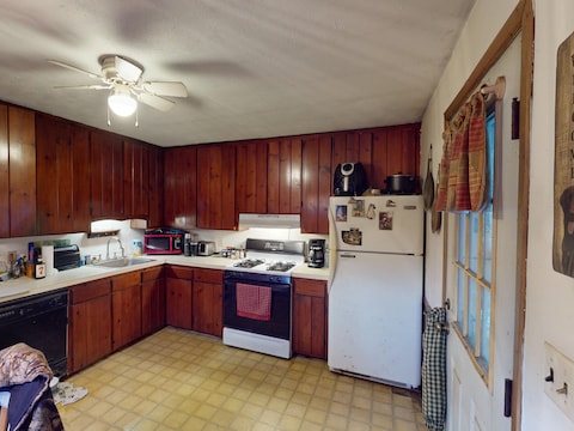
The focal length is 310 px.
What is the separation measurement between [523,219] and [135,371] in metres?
3.06

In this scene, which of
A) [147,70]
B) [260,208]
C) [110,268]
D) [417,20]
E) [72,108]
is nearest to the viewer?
[417,20]

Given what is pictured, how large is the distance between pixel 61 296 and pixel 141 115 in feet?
5.62

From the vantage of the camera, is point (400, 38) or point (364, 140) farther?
point (364, 140)

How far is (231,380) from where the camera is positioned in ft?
8.76

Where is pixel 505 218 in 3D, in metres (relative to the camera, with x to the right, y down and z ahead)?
(0.69, 0.01, 1.05)

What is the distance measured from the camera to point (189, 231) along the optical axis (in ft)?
13.7

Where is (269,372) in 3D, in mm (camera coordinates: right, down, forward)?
(-176, 1454, 2828)

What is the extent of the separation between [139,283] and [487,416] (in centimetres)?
315

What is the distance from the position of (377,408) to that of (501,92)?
7.60 ft

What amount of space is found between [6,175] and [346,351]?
3233 millimetres

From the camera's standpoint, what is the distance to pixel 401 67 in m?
1.88

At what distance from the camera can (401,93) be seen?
2296 mm

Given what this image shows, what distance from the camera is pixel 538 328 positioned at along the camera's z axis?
0.82 meters

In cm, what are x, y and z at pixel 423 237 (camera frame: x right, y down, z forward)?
(111, 18, 265)

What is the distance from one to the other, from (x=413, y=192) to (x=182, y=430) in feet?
8.47

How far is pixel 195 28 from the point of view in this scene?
4.51 ft

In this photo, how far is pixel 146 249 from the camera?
12.6 ft

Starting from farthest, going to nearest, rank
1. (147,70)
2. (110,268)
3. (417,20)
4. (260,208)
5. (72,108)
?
(260,208) → (110,268) → (72,108) → (147,70) → (417,20)

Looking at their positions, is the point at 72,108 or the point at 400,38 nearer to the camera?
the point at 400,38

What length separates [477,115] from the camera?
1.15 metres

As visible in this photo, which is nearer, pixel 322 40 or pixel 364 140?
pixel 322 40

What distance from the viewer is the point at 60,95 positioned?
2.12m
